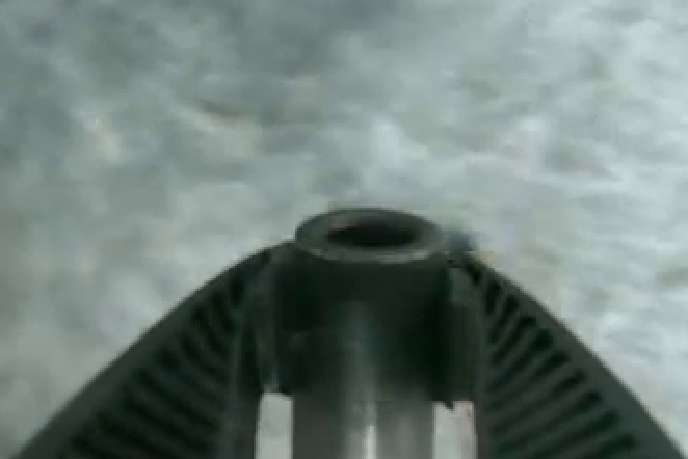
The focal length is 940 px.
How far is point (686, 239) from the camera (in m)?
0.18
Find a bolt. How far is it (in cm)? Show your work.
Pixel: (362, 435)
Edges: (285, 367), (443, 367)
Size in pixels = 443 - 285 = 158 px
Actual size ~ 2.0 cm
Distance from the camera = focal length * actual size / size in pixels = 940 * 2.0 / 158 = 11.9 cm
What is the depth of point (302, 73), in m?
0.18
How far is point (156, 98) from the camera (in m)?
0.18
